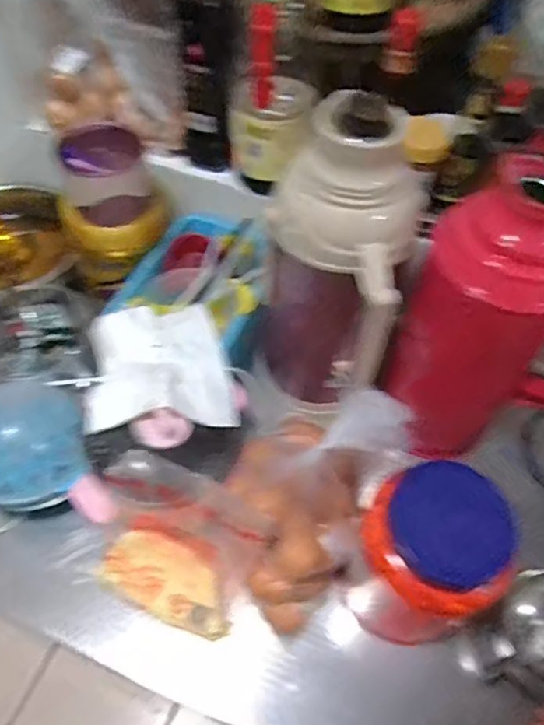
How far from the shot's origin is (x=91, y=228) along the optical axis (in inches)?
27.54

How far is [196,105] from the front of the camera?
700mm

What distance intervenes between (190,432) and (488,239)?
13.90 inches

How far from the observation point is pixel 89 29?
0.711 meters

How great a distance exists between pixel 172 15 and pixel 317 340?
423mm

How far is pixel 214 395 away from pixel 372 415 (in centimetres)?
20.2

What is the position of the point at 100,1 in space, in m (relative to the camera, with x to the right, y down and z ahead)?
(-0.212, -0.446, 0.691)

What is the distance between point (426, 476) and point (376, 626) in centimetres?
20.5

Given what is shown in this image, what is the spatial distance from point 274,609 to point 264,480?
5.48 inches

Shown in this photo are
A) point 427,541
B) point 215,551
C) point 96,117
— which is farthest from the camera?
point 96,117

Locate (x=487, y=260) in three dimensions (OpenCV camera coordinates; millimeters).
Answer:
(198, -93, 513)

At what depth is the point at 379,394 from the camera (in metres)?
0.514

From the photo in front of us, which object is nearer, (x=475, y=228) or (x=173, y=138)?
(x=475, y=228)

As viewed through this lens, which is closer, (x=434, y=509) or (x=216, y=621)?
(x=434, y=509)

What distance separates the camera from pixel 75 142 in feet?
2.165

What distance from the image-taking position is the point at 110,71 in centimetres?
73.8

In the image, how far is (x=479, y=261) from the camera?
1.703 feet

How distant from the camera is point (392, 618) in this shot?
1.968 ft

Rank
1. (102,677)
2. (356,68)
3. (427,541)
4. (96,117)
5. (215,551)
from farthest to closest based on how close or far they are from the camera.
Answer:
(102,677), (96,117), (356,68), (215,551), (427,541)

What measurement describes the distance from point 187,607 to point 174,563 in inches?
1.85

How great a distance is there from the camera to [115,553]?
1.906 feet

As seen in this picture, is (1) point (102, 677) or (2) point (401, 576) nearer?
(2) point (401, 576)

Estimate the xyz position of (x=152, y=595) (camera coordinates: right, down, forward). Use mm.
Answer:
(-126, 245, 591)
